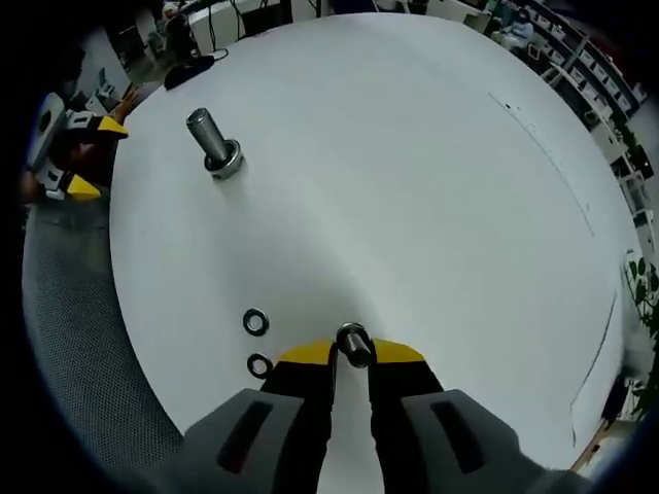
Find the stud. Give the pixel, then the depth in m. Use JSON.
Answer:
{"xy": [214, 142], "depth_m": 0.134}

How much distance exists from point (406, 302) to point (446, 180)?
0.11m

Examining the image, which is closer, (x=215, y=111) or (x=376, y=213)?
(x=376, y=213)

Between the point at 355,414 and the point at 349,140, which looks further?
the point at 349,140

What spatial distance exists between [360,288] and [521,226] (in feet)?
0.57

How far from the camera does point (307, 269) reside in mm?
148

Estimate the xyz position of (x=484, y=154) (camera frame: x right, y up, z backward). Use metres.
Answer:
(0.152, 0.098, -0.184)

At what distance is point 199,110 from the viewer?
4.25 inches

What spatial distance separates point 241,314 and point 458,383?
17.1 cm

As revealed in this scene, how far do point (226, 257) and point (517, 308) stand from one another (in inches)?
9.73

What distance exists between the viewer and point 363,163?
17.3 centimetres

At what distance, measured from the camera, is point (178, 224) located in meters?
0.15

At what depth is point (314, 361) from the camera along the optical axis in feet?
0.27

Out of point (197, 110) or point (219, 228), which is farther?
point (219, 228)

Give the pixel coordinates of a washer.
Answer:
[353,343]

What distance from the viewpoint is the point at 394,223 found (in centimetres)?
15.8

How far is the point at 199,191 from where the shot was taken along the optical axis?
16.4cm

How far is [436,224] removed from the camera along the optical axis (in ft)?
0.52

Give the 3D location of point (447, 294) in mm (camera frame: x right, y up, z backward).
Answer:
(77, -36, -144)
